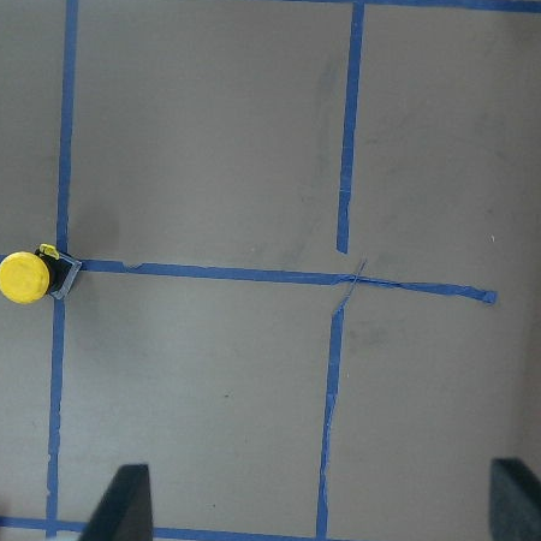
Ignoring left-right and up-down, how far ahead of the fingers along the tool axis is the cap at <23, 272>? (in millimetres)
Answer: Close to 255 mm.
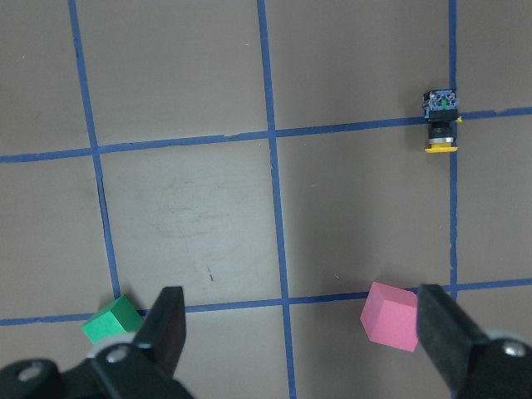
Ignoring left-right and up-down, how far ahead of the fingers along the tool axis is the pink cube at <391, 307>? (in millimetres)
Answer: Close to 304 mm.
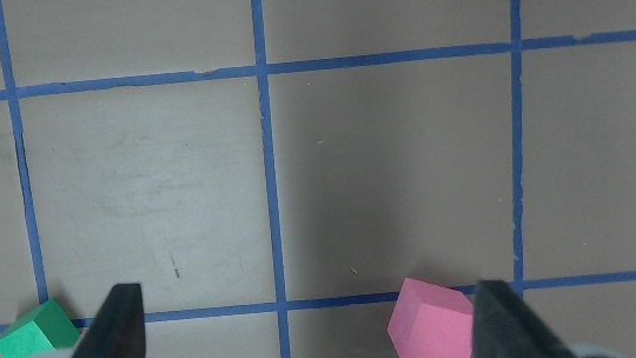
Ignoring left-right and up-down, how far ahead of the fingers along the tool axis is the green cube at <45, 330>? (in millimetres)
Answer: Close to 320 mm.
